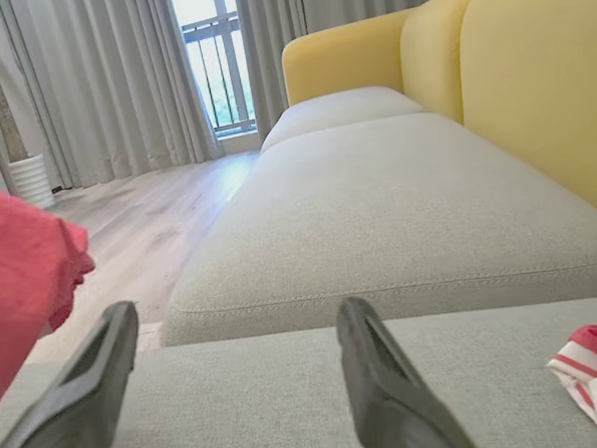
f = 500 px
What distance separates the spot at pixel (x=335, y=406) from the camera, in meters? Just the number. 0.297
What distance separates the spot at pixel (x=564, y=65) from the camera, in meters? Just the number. 0.800
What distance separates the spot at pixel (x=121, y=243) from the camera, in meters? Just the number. 2.095
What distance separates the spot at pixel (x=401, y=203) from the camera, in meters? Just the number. 0.706
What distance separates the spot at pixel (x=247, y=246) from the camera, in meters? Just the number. 0.675
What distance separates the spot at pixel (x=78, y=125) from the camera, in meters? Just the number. 3.748
